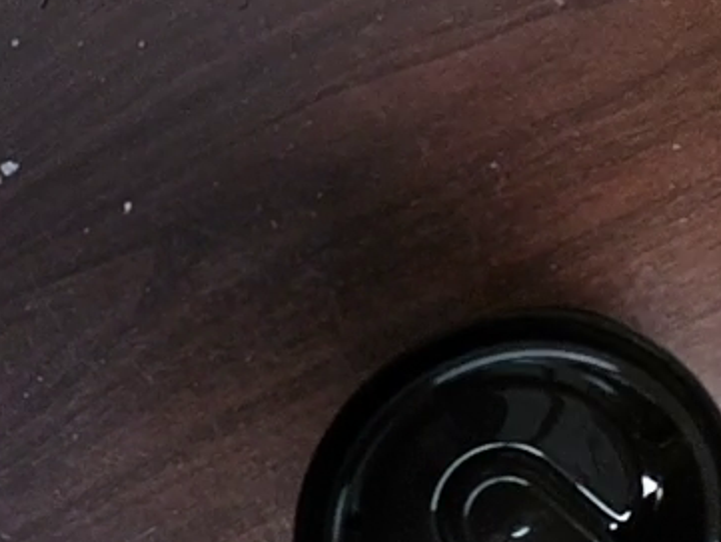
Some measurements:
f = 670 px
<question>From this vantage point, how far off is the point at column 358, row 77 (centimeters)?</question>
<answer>19.9cm</answer>
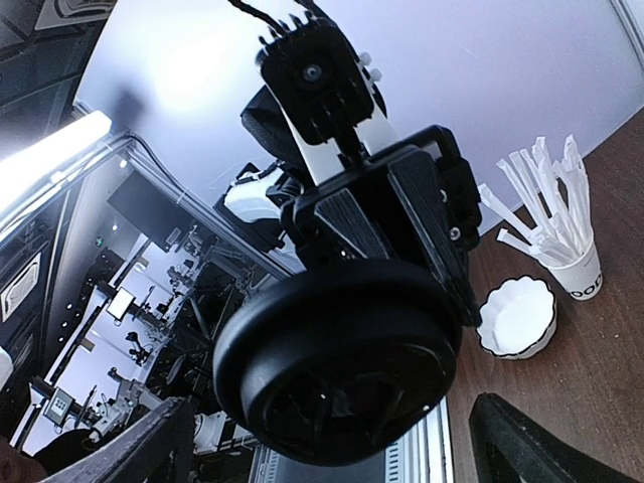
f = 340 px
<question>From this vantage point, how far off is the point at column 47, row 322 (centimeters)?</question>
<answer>326.6cm</answer>
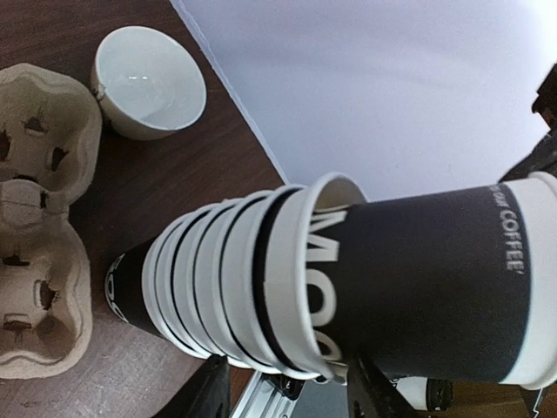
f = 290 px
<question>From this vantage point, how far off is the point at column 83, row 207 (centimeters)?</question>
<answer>20.7cm</answer>
